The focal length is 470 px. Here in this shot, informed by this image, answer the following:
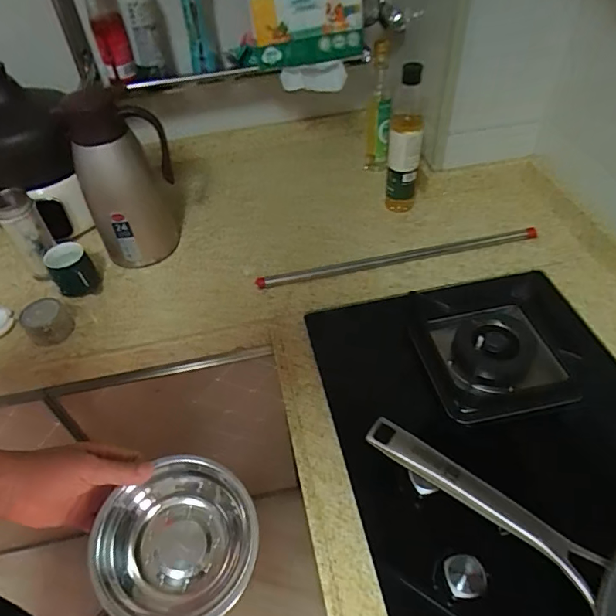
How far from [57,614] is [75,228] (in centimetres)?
100.3

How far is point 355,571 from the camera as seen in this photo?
51.3cm

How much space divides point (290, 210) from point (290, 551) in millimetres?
899

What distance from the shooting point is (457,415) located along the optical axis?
63.4 centimetres

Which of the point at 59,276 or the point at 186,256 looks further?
the point at 186,256

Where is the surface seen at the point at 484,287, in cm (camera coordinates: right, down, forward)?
(28.8, -3.2, 78.2)

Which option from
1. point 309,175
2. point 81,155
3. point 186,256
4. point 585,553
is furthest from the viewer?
point 309,175

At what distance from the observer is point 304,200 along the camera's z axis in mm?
1052

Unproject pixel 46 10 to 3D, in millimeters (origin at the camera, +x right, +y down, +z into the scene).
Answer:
(-475, -540, 870)

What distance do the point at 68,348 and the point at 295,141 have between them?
75.3 centimetres

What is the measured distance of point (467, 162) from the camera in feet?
3.240

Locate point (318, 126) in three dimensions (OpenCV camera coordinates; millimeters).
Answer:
(27, -465, 1236)

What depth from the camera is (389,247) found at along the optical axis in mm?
902

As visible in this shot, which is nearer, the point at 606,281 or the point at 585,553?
the point at 585,553

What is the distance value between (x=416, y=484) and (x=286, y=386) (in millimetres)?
235

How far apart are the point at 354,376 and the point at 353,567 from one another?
0.342m

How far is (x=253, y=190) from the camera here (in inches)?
43.47

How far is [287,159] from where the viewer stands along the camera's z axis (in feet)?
3.931

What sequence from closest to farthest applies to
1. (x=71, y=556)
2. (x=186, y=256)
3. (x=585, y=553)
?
(x=585, y=553)
(x=186, y=256)
(x=71, y=556)

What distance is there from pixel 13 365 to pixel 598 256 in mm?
997

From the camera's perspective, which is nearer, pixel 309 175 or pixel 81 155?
pixel 81 155

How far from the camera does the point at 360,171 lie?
110.6 centimetres

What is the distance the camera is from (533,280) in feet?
2.560
